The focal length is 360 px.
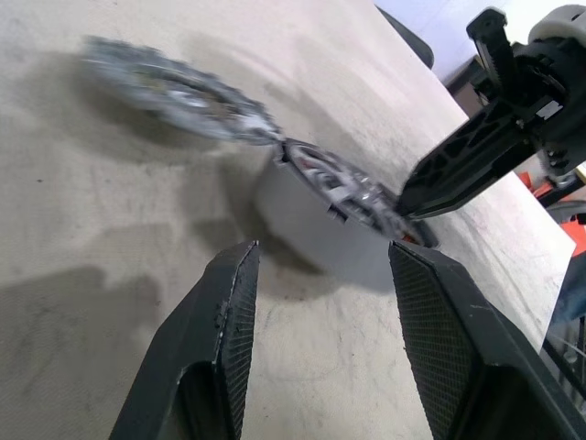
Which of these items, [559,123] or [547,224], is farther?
[547,224]

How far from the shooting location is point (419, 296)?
0.274 feet

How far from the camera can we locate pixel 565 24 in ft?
0.528

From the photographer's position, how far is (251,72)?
255 millimetres

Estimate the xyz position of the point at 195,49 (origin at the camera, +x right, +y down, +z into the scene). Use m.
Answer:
(-0.062, -0.109, 0.225)

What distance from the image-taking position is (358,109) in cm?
34.3

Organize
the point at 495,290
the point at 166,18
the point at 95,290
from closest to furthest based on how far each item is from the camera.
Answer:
the point at 95,290 < the point at 166,18 < the point at 495,290

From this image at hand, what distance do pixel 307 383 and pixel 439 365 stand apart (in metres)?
0.075

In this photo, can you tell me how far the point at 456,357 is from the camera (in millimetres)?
66

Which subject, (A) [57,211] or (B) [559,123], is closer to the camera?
(A) [57,211]

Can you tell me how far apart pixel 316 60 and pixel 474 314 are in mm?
331

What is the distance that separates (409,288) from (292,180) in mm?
74

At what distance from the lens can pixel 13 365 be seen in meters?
0.091

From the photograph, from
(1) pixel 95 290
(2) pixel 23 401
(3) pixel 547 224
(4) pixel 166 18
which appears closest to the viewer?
(2) pixel 23 401

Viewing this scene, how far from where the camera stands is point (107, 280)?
4.52 inches

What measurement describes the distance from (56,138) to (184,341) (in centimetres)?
11.0

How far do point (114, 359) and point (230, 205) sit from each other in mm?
82

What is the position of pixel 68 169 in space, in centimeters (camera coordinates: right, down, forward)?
(-8.1, -1.9, 12.8)

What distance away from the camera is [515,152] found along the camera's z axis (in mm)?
169

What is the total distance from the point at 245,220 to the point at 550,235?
19.55 inches

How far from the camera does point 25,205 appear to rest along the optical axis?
0.113 meters

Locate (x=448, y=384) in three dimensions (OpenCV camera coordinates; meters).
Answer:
(0.029, 0.031, 0.069)

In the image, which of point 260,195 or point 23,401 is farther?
point 260,195
